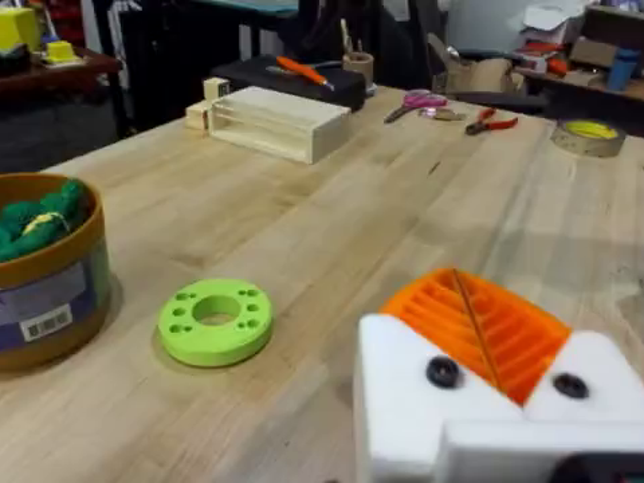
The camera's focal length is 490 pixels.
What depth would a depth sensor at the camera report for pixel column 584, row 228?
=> ~22.2 in.
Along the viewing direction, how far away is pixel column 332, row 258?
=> ~19.4 in.
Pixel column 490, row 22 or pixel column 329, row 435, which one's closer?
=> Pixel column 329, row 435.
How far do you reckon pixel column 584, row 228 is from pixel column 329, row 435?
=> ~16.3 in.
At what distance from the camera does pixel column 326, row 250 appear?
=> ~19.8 in.
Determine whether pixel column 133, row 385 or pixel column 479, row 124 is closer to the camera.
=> Pixel column 133, row 385.
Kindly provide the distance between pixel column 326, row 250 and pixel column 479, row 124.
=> ~18.4 in.
